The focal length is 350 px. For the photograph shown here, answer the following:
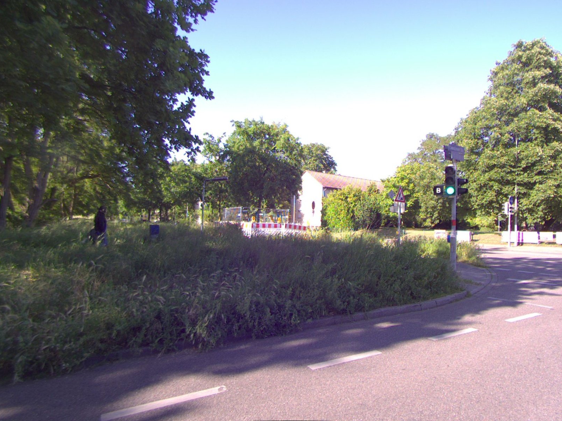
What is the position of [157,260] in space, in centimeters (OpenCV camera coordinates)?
(-248, 98, 708)

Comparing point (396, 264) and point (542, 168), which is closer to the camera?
point (396, 264)

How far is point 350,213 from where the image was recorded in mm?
45672

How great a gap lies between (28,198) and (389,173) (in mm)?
35000

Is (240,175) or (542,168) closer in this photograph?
(542,168)

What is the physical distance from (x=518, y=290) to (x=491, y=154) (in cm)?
2343

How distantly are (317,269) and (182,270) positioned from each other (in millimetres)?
2701

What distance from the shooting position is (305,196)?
199ft

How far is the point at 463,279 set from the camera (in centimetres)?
919

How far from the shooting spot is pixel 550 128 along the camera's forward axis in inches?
1106

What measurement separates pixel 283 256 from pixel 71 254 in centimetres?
439

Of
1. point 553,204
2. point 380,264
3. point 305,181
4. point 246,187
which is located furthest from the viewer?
point 305,181

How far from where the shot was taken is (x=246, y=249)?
25.4ft

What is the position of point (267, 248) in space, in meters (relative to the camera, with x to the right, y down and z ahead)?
(-0.30, 0.86, 8.20)

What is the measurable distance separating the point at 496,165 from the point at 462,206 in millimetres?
5047

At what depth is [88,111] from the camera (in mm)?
6446

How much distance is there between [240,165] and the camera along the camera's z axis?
109 feet

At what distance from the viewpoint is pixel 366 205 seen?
144ft

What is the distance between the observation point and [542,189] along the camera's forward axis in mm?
23455

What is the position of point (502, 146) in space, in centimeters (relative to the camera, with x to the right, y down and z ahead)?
(1796, -501, 2742)

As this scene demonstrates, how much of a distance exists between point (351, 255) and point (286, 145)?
25855 mm

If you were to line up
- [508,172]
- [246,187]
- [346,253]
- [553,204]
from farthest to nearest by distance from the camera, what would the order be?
[246,187] > [508,172] > [553,204] > [346,253]
